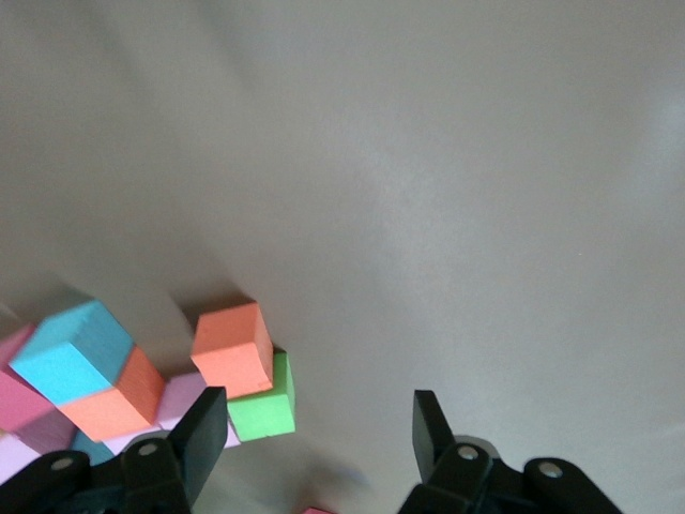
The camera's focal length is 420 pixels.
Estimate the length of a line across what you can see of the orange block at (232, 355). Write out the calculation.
True span ≈ 8.4 cm
Endpoints: (222, 311), (242, 395)
Span in the image = √((242 − 222)² + (395 − 311)²) = 86 px
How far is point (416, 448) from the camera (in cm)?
14.5
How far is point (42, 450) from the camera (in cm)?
41.6
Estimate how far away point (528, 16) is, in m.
0.316
